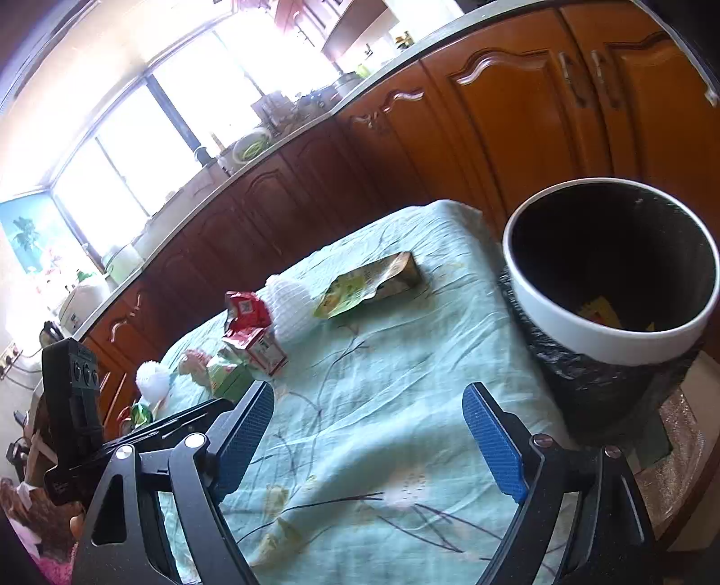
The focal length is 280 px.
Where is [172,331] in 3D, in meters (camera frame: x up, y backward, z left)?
(-0.125, -1.274, 1.083)

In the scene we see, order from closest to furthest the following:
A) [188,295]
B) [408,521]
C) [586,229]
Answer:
[408,521]
[586,229]
[188,295]

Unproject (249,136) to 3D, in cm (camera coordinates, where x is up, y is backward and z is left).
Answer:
(118.9, -151.6, 80.0)

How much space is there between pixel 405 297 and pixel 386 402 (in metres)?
0.112

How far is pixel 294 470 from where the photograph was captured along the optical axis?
188 millimetres

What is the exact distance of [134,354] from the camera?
878 mm

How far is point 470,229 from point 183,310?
167.8 centimetres

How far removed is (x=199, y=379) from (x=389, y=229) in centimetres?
36.0

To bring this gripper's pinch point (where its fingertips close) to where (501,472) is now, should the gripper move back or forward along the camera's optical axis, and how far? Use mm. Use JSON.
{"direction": "back", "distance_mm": 56}

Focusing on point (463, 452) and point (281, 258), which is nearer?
point (463, 452)

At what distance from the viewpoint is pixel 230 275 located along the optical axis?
1484 mm

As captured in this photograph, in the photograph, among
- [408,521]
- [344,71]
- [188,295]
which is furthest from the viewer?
[344,71]

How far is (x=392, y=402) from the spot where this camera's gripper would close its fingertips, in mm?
73

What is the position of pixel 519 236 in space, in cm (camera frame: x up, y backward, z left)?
(6.2, -20.8, -13.2)

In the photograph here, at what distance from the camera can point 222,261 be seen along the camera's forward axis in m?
1.433

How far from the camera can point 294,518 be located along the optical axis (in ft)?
0.476

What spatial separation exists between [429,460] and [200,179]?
7.037 ft

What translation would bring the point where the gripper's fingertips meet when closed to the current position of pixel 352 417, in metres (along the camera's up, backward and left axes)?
(-0.047, -0.072, 0.012)

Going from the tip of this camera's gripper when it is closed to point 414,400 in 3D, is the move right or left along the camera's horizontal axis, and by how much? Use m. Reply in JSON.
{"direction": "right", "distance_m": 0.033}

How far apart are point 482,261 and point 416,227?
0.130 m

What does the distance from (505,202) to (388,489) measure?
33.04 inches

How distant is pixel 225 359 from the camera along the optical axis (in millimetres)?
317

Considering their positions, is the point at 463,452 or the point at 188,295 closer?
the point at 463,452

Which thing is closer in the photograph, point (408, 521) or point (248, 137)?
point (408, 521)

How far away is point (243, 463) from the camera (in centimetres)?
8.0

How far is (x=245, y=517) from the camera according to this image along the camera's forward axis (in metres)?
0.169

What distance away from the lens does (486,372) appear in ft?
0.548
